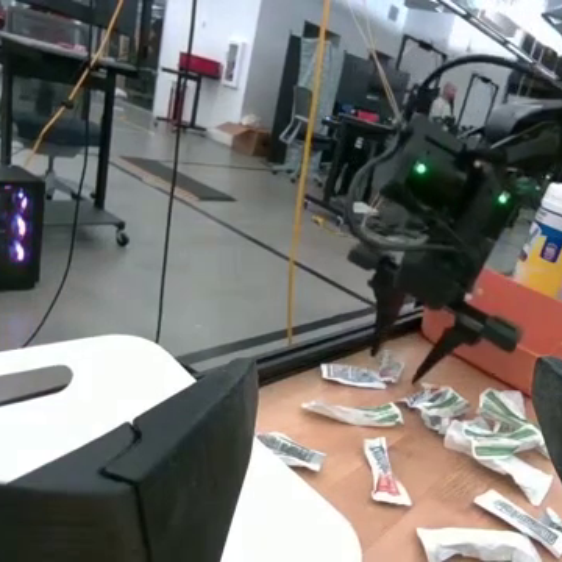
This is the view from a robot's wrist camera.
Q1. What is the projected distance from the fingertips to the small white packet at <302, 458> along the approach direction?
A1. around 0.185 m

Q2. Where is the small white packet at <302, 458> left-right relative to the gripper fingers, and how far?
A2. left: 0.041 m

Q3. wrist camera vertical offset from the gripper axis to the small white packet at <302, 458>
A3. down: 0.171 m

